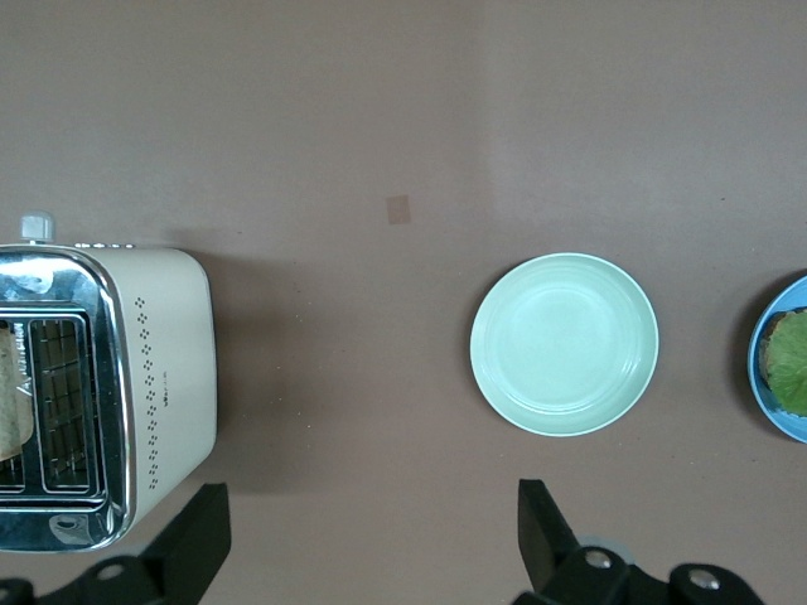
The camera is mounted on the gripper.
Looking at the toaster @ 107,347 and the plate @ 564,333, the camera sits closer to the toaster.
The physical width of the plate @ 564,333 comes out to 19.9 cm.
